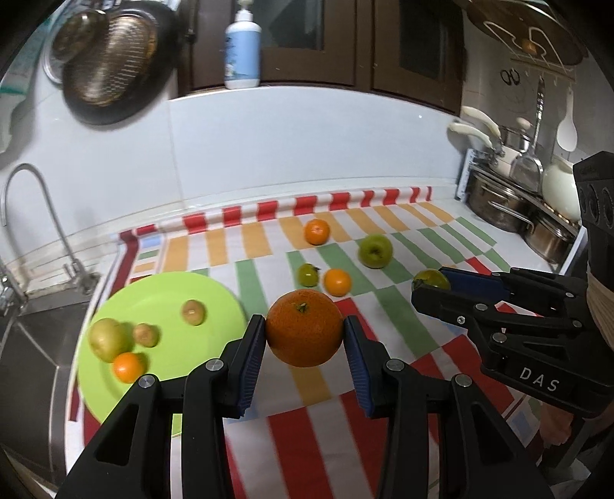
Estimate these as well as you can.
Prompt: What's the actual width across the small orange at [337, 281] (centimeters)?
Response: About 3.4 centimeters

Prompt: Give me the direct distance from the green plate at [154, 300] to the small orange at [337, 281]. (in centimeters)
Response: About 23.7 centimeters

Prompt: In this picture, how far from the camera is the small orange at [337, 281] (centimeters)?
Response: About 27.7 centimeters

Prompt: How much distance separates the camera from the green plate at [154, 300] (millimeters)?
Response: About 260 millimeters

